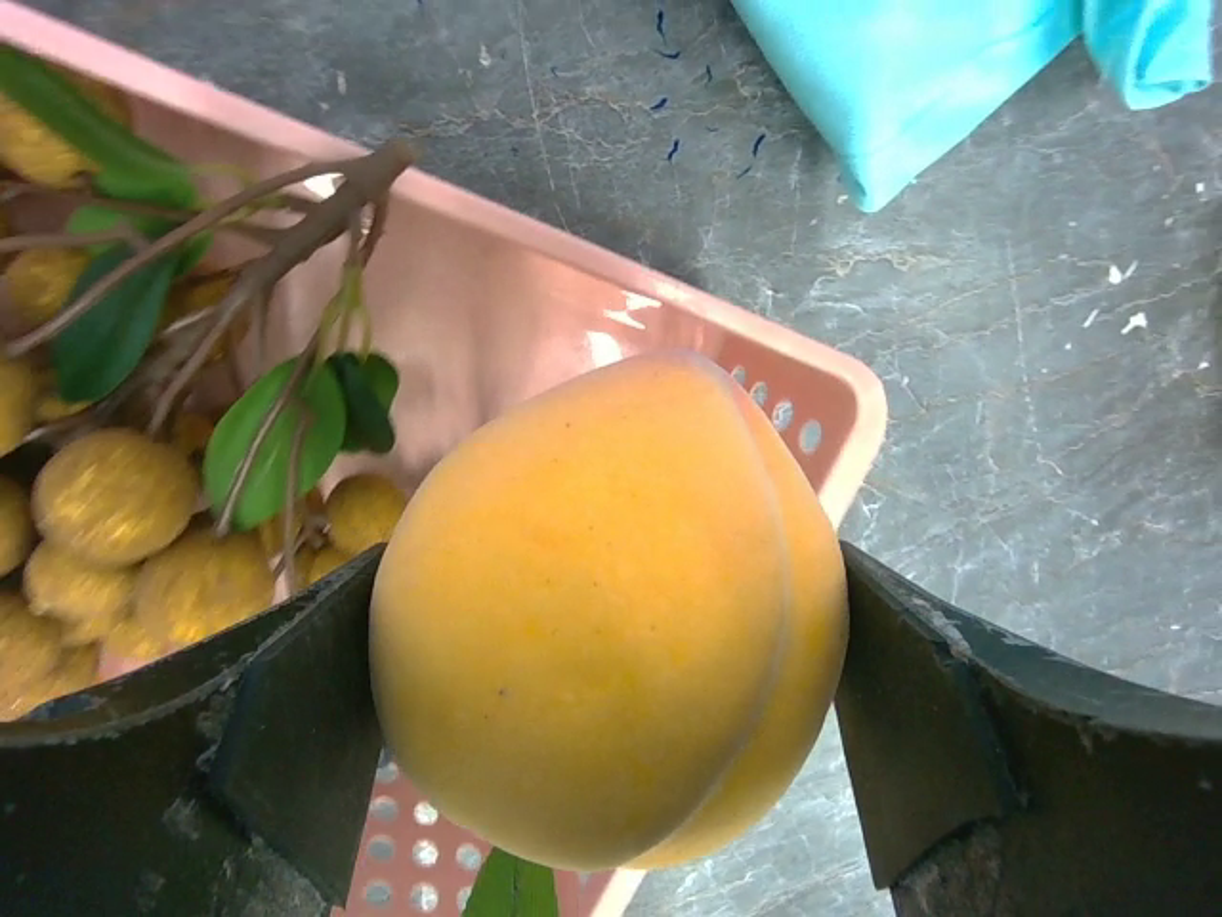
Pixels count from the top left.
Operator: Before the grasp: does the yellow fruit seen at (579,625) fit within a 40 mm grip aperture? Reply YES or NO.
Robot: NO
Operator: Of the two, the pink basket and the yellow fruit seen at (579,625), which is closest to the camera?
Robot: the yellow fruit
Operator: Roughly how far is the yellow fruit seen at (579,625) from the pink basket seen at (493,306) in the actual scene? No need to be exact.
Robot: Roughly 154 mm.
